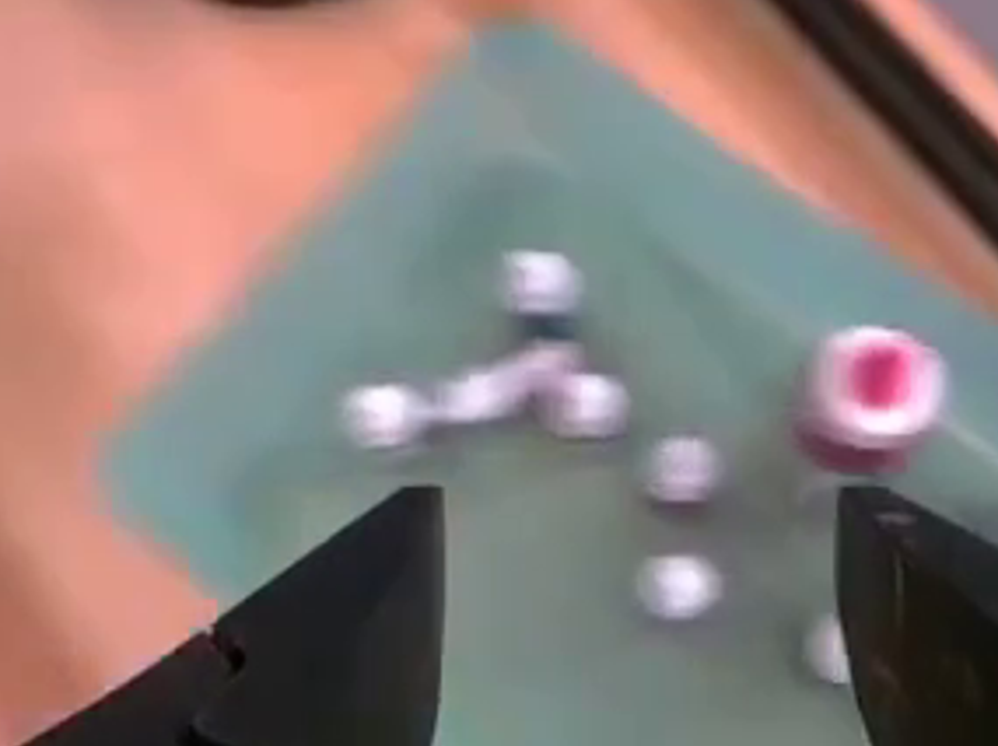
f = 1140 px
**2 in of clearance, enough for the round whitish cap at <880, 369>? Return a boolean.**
True

